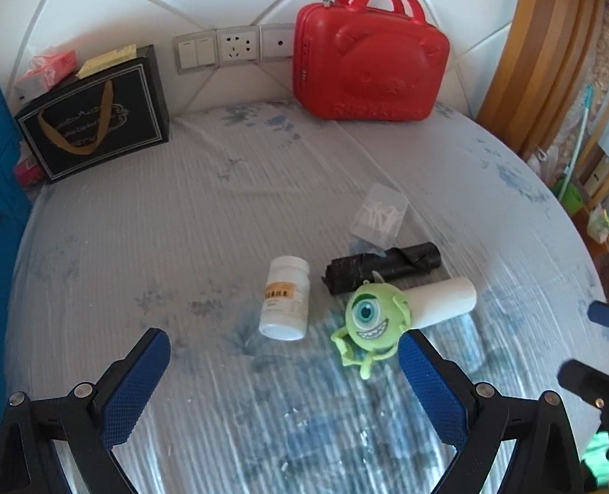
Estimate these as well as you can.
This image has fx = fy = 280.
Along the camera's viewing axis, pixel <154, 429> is 0.206 metres out.
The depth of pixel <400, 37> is 0.360 metres.
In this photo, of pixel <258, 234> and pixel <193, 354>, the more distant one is pixel <258, 234>.
